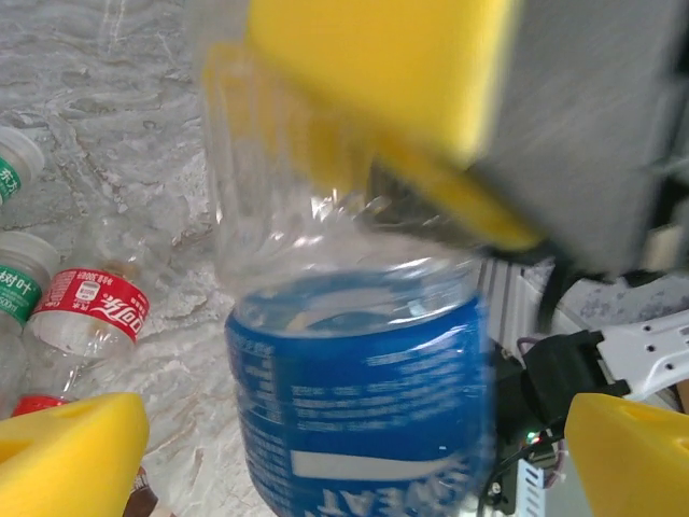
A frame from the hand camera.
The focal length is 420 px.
Query: Please report the distance between the lens and the blue-labelled bottle at (355, 409).
Result: 8.1 cm, roughly.
